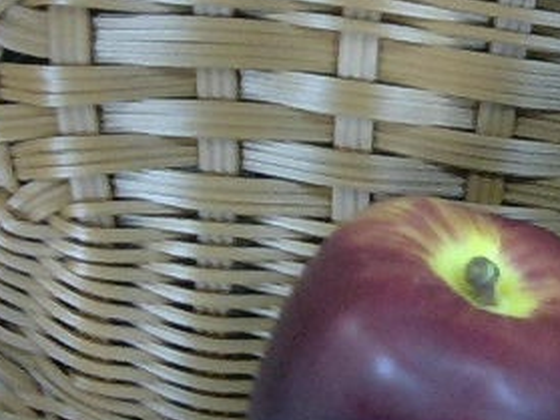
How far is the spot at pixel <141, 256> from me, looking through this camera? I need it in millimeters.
223mm or so.

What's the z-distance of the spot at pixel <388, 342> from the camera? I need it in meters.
0.153m or so.

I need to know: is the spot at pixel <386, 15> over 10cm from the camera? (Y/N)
Y.

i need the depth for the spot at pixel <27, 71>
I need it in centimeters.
Roughly 21.4cm.

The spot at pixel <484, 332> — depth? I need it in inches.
6.0in, roughly.

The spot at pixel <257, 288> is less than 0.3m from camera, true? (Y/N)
Y.

